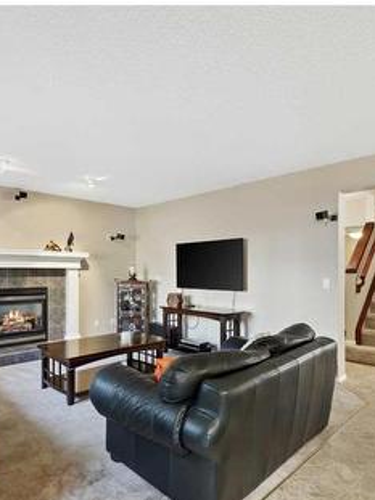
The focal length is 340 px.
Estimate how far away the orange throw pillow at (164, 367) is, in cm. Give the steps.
Edges: (172, 356), (155, 380)
Real size ≈ 20.1 cm
Apparent size = √((172 − 155)² + (380 − 356)²) = 29 px
Depth = focal length × real size ÷ apparent size = 340 × 20.1 ÷ 29 = 235.7 cm
